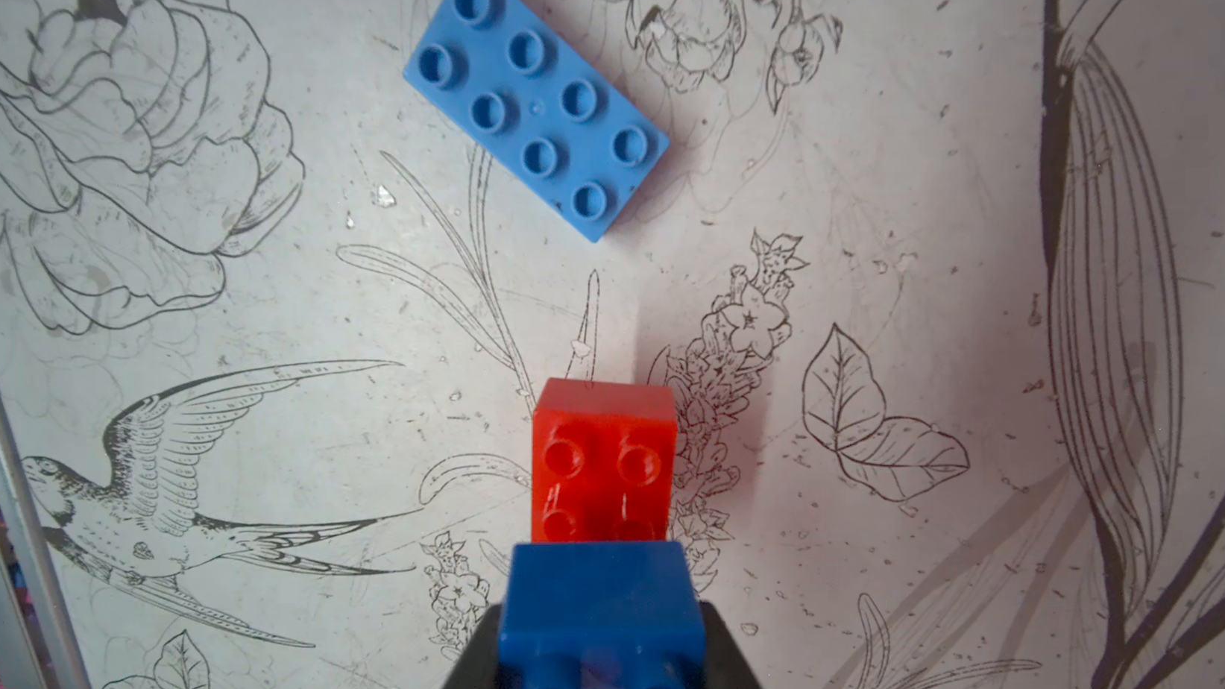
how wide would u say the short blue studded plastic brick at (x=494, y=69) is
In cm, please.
Something like 3.1 cm.
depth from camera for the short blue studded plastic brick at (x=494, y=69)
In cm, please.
Looks like 12.6 cm.
